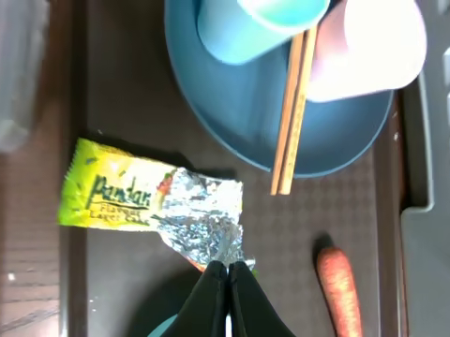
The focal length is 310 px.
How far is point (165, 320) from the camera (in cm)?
22.7
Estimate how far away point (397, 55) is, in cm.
21.7
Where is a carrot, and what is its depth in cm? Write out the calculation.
Pixel: (340, 286)
Edge pixels: (326, 297), (355, 289)
Apparent size = sqrt((355 - 326)^2 + (297 - 289)^2) = 30 px
True size ≈ 2.6 cm
Depth = focal length * true size / apparent size = 310 * 2.6 / 30 = 26.9 cm
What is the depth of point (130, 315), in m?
0.218
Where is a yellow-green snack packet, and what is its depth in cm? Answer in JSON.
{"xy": [118, 191], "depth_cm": 21.3}
